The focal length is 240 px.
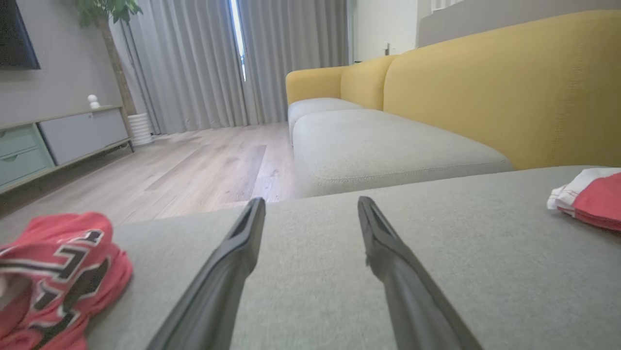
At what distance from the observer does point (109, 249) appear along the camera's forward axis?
0.213m

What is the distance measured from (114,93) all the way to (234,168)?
2204 millimetres

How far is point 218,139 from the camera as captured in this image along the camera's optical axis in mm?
2752

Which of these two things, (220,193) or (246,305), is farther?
(220,193)

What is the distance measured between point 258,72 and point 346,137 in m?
3.006

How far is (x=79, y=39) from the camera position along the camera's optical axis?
224.4 cm

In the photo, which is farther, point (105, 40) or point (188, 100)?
point (188, 100)

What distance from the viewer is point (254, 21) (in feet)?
10.048

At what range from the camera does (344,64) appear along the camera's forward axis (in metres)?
3.378

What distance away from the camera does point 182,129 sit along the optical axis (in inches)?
137.09

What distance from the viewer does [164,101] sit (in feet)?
10.849

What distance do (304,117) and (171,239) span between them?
1.212 meters

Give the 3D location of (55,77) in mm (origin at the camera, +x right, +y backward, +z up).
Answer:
(-2259, -1965, 961)

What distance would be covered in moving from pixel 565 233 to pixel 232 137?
9.470ft

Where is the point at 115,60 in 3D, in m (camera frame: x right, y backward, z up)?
(-2.129, -2.486, 1.363)

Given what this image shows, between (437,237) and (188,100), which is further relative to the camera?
(188,100)

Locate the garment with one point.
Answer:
(594, 200)

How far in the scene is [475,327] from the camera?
0.540 ft
